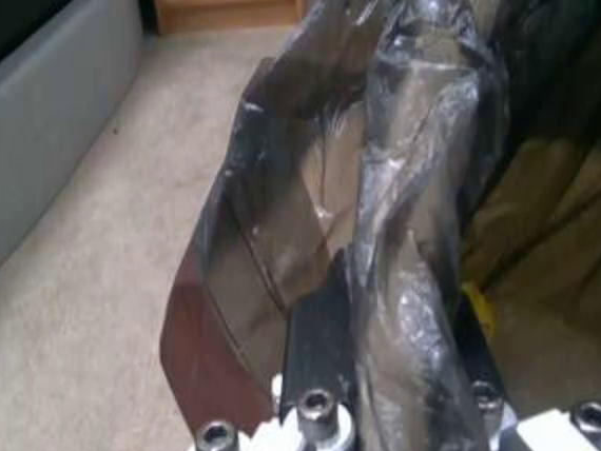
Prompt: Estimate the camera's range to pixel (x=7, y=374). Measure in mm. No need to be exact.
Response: 634

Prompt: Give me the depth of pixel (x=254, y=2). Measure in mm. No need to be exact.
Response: 1412

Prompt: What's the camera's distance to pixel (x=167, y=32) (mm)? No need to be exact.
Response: 1431

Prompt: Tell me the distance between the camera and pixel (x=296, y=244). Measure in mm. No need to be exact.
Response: 160

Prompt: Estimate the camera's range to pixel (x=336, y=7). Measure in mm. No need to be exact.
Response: 153

